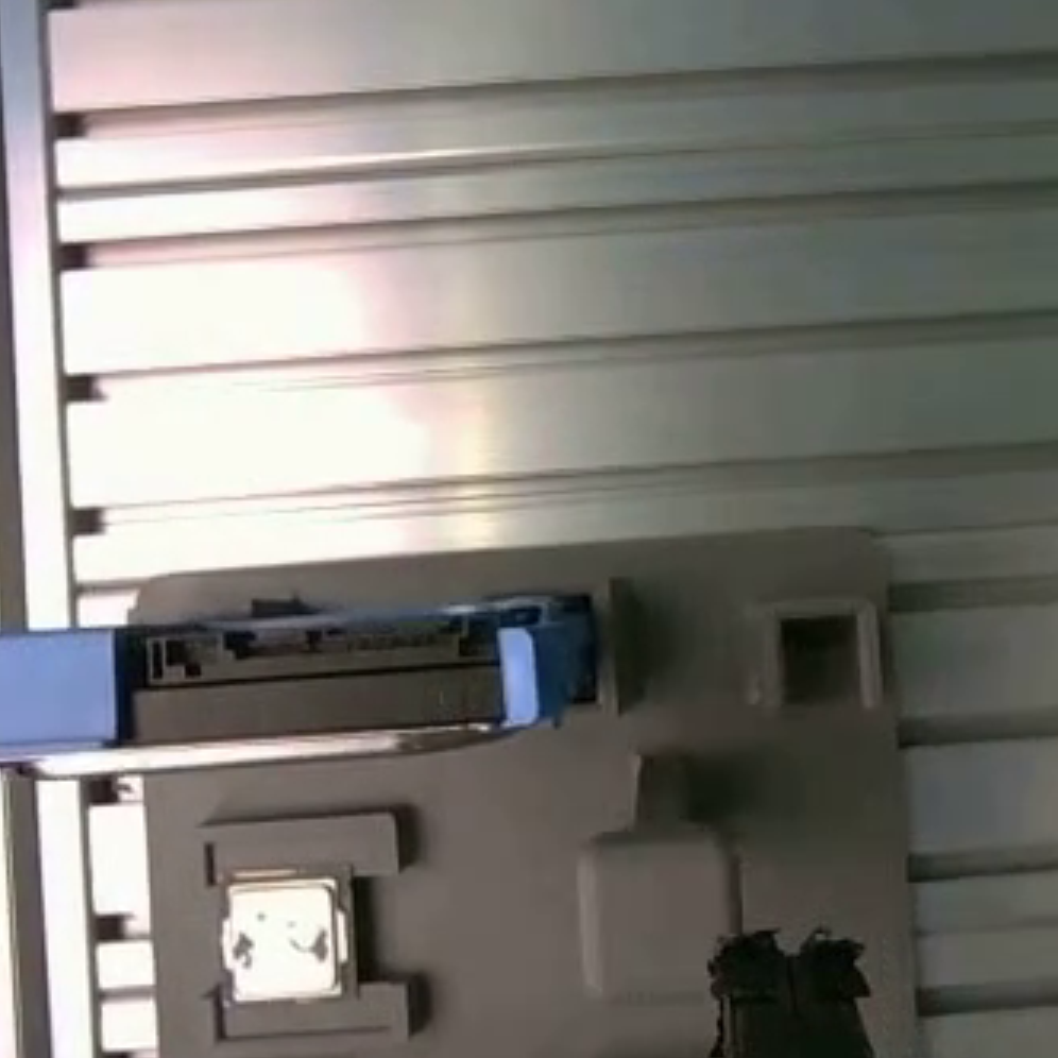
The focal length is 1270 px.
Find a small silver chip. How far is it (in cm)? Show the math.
Location: (282, 922)
Edge pixels: (221, 940), (345, 940)
Size in pixels = 345 - 221 = 124 px
Actual size ≈ 3.4 cm
Distance = focal length * actual size / size in pixels = 1270 * 3.4 / 124 = 34.8 cm
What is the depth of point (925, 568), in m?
0.375
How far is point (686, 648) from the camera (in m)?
0.366
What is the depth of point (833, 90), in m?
0.380
